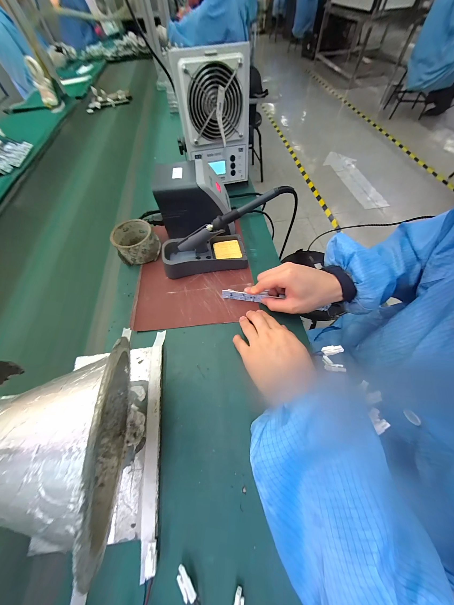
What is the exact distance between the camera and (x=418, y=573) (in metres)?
0.139

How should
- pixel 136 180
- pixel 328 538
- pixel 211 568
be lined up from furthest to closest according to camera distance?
pixel 136 180 > pixel 211 568 > pixel 328 538

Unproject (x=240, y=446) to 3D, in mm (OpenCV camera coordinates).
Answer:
(18, 192, 255)

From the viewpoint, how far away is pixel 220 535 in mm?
217

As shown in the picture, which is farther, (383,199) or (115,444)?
(383,199)

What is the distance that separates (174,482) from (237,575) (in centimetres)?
10.5

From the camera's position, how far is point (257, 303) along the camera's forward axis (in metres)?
0.361

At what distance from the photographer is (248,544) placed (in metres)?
0.213

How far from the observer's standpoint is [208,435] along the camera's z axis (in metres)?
0.263

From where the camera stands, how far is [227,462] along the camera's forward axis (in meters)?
0.248

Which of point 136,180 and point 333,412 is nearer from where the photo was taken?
point 333,412

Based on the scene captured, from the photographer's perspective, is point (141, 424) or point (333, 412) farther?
point (141, 424)

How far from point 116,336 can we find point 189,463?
0.744ft

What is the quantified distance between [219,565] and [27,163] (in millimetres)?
1213

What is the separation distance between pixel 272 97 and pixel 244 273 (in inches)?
68.92

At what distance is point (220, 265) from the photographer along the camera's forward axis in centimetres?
39.1

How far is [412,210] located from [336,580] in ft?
7.433

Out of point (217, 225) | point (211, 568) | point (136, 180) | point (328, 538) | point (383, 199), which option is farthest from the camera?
point (383, 199)

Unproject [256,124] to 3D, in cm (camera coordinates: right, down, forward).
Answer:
(23.4, -144.2, 155.0)

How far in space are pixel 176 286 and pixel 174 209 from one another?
15.5 cm

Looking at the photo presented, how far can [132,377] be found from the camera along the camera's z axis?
0.299 metres

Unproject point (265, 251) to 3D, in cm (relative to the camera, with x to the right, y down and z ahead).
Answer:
(8.8, -11.5, 43.4)

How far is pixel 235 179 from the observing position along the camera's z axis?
1.728 feet
